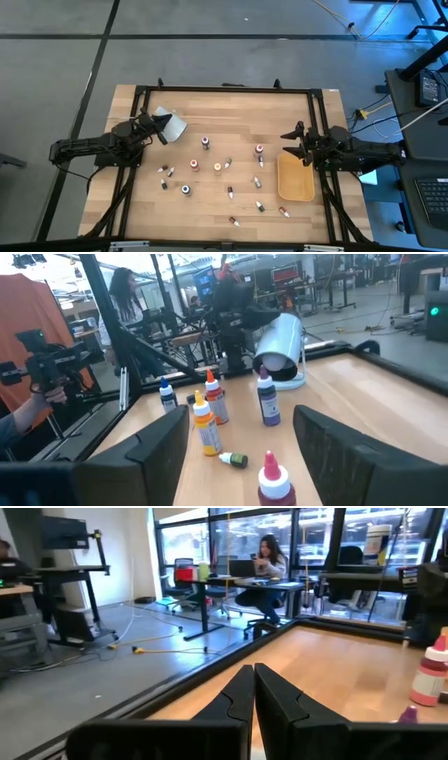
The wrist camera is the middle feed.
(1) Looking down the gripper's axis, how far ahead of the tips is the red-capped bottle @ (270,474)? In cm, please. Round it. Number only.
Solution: 6
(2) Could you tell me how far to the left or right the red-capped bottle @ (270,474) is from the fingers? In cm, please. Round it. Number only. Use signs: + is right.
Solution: 3
